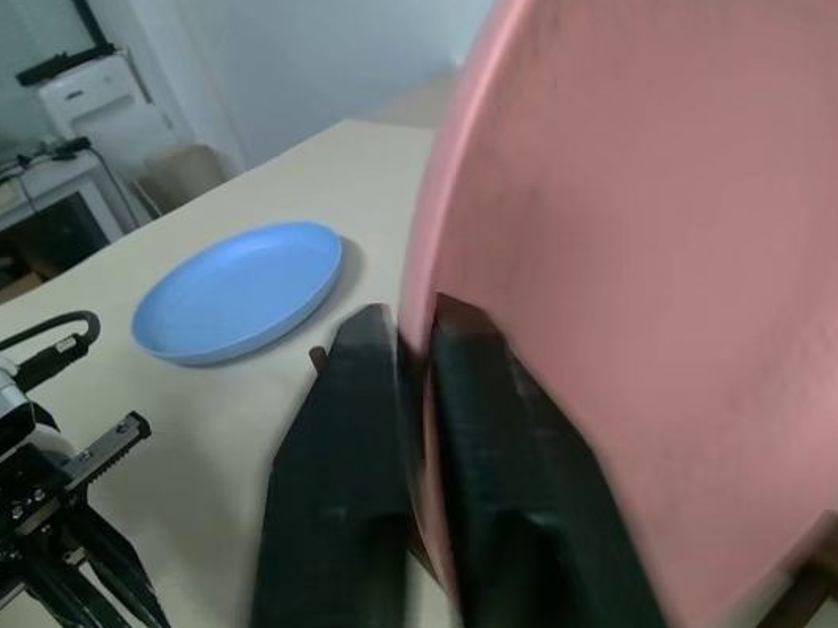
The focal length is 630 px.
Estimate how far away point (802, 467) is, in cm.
16.3
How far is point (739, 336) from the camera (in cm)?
15.3
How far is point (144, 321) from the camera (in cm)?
54.5
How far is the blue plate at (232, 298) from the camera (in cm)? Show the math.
Real size ≈ 19.1 cm
Edges: (139, 345), (341, 244)
Size in the image = √((341 - 139)² + (345 - 244)²) = 226 px
Depth = focal length · real size / size in the image = 630 · 19.1 / 226 = 53.2 cm
